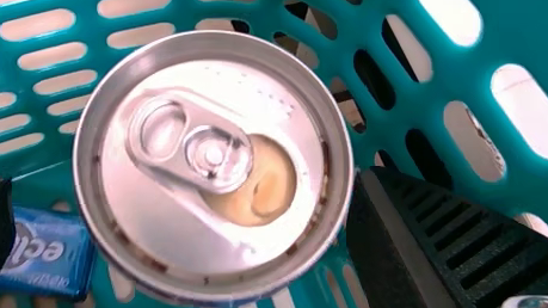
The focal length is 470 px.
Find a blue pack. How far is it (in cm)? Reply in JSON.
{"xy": [49, 263], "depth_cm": 20.7}
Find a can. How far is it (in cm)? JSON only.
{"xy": [214, 158], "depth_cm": 9.6}
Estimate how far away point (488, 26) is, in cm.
9.8
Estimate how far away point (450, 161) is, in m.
0.121
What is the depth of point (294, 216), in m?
0.096
